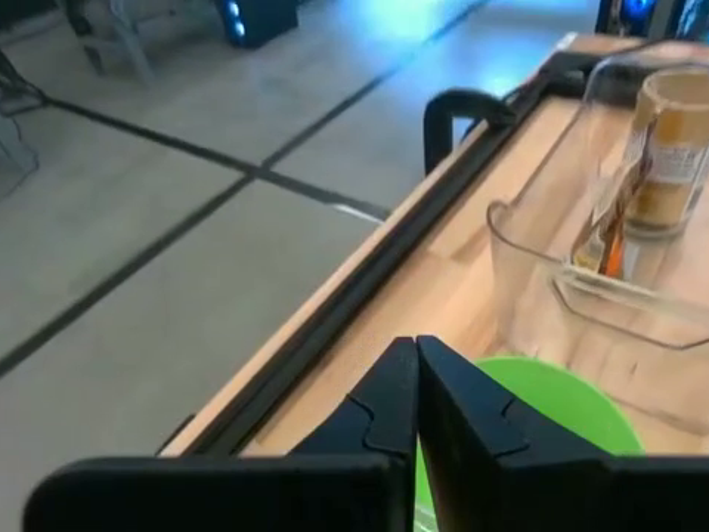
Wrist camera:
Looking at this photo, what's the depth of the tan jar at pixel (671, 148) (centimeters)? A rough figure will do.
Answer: 32 cm.
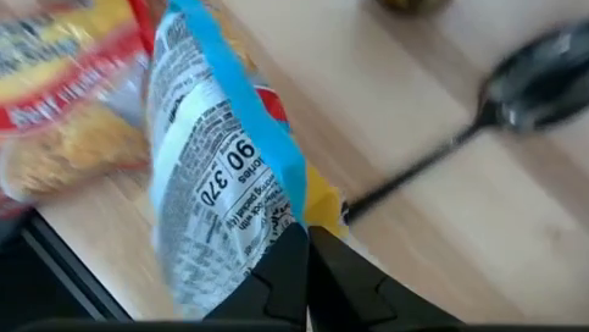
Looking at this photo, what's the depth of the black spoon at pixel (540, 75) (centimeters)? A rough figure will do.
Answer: 19 cm.
